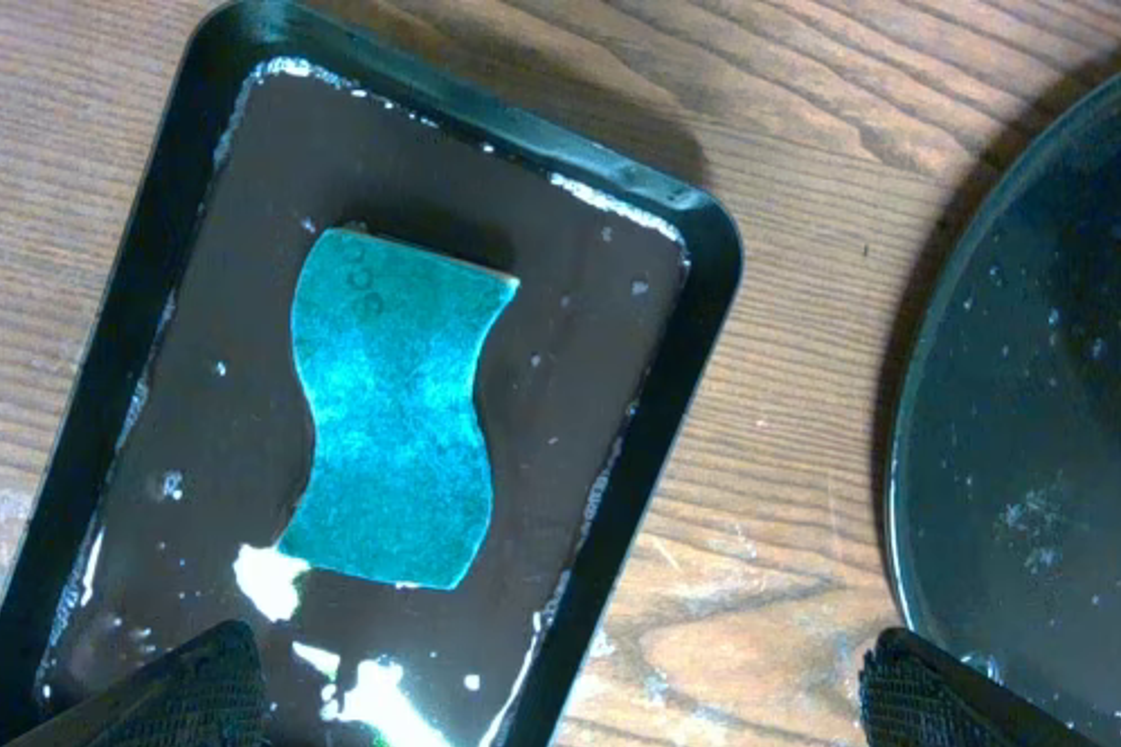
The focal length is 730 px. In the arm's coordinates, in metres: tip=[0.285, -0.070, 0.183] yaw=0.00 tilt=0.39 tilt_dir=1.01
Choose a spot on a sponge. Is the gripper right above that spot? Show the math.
Sponge: at (401, 304)
Going straight down, the gripper lands at: (459, 441)
Error right in the picture ≈ -0.019 m
Error up in the picture ≈ 0.048 m
Picture right, in the arm's axes = (cos(yaw), sin(yaw)) = (cos(0.00), sin(0.00)) = (1.000, 0.000)
Picture up, in the arm's axes = (-sin(yaw), cos(yaw)) = (0.000, 1.000)
Move = error right × picture right + error up × picture up = -0.019 × (1.000, 0.000) + 0.048 × (0.000, 1.000) = (-0.019, 0.048) m
Target = tip + move = (0.285, -0.070) + (-0.019, 0.048) = (0.266, -0.022) m
Distance to move = √((-0.019)² + 0.048²) = 0.052 m
Lined up (within 0.02 m)? 0.052 ≥ 0.02, so no
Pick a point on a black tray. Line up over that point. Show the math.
Black tray: at (250, 34)
Going straight down, the gripper lands at: (459, 441)
Error right in the picture ≈ -0.066 m
Error up in the picture ≈ 0.136 m
Picture right, in the arm's axes = (cos(yaw), sin(yaw)) = (cos(0.00), sin(0.00)) = (1.000, 0.000)
Picture up, in the arm's axes = (-sin(yaw), cos(yaw)) = (0.000, 1.000)
Move = error right × picture right + error up × picture up = -0.066 × (1.000, 0.000) + 0.136 × (0.000, 1.000) = (-0.066, 0.136) m
Target = tip + move = (0.285, -0.070) + (-0.066, 0.136) = (0.219, 0.066) m
Distance to move = √((-0.066)² + 0.136²) = 0.151 m
Lined up to begin with (within 0.02 m)? 0.151 ≥ 0.02, so no
